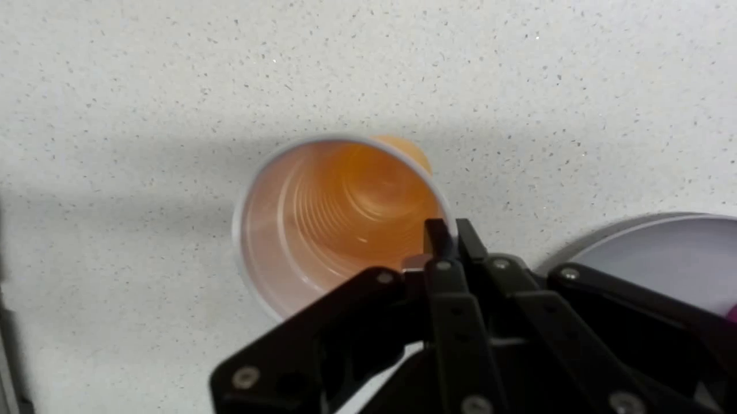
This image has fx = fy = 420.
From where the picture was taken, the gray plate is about 13.0in away.
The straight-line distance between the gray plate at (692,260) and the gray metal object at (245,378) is 14.6in.
